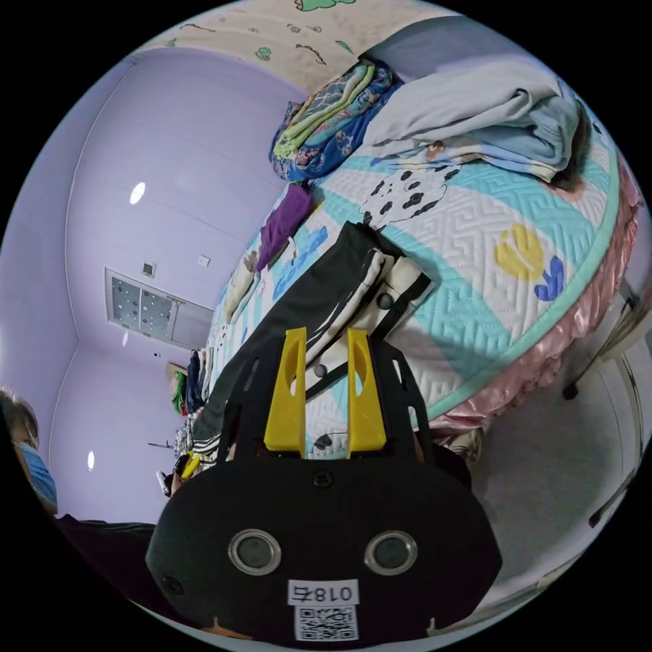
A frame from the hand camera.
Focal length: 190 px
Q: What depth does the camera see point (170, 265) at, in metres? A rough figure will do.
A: Estimated at 1.24 metres.
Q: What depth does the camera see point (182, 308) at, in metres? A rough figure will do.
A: Estimated at 1.57 metres.
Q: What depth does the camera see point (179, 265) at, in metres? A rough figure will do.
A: Estimated at 1.27 metres.
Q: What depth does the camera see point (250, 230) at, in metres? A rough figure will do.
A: Estimated at 1.25 metres.
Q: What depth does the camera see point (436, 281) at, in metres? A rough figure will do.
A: Estimated at 0.15 metres.
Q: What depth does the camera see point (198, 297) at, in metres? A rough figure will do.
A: Estimated at 1.54 metres.
